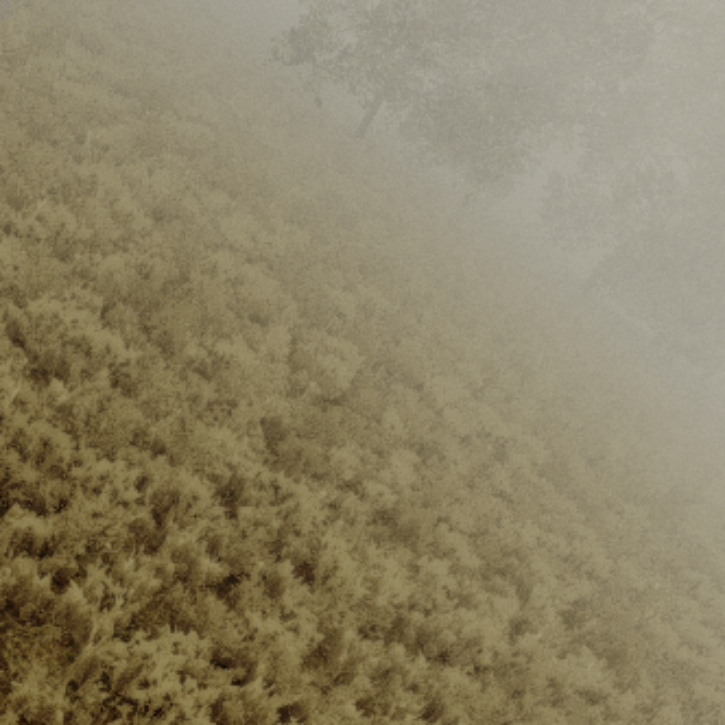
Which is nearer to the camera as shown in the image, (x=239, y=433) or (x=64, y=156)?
(x=239, y=433)

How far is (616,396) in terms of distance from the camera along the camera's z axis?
21.6 metres

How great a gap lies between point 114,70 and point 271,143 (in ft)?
18.7

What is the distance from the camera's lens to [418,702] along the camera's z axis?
5.74 m

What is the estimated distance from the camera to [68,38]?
16.2 metres

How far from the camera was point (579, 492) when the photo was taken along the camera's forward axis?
12068mm

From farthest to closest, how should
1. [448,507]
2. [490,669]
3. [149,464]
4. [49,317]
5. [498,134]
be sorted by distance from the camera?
[498,134], [448,507], [490,669], [49,317], [149,464]

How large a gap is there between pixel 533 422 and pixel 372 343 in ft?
13.3

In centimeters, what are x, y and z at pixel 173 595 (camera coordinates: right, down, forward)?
(-144, 178, 501)

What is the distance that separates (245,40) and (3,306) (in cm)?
3303

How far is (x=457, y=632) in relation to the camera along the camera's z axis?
6748 mm

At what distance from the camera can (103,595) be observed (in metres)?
4.33

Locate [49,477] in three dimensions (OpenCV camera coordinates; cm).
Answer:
(-237, 87, 495)

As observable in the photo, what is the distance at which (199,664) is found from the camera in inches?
173

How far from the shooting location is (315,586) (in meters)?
6.03

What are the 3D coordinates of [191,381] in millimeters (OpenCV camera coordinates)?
(-1880, 225, 7442)

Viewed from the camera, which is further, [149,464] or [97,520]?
[149,464]

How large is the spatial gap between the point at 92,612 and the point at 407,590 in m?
2.83

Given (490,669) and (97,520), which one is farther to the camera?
(490,669)

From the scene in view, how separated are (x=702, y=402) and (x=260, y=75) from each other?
75.3ft

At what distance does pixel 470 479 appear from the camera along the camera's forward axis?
9.94m

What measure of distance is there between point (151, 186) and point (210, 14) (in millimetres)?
27081

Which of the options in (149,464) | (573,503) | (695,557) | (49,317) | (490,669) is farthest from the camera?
(695,557)
